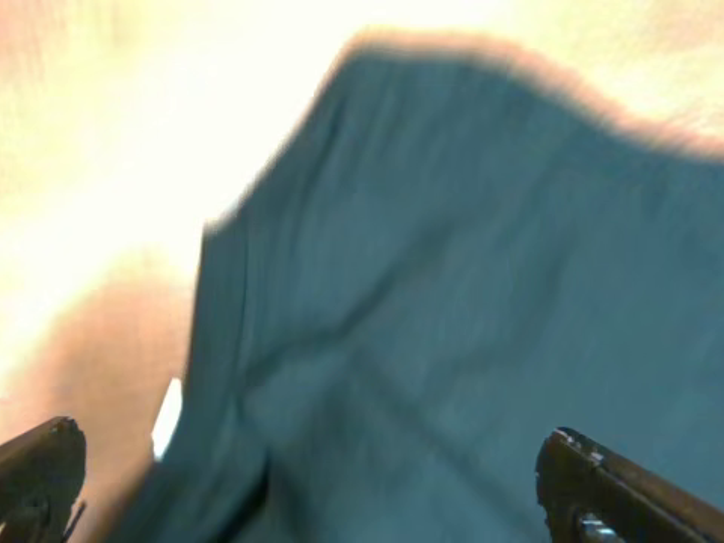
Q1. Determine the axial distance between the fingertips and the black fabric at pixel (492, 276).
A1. 5.7in along the approach axis.

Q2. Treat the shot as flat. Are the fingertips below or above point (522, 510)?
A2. In the shot, the fingertips are above point (522, 510).

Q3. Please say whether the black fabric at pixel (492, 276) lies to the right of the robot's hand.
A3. yes

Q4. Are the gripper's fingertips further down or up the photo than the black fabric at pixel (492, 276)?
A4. In the photo, the gripper's fingertips appear further down.

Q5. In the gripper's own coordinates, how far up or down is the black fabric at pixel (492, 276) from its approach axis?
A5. The gripper should go 1.4in down.

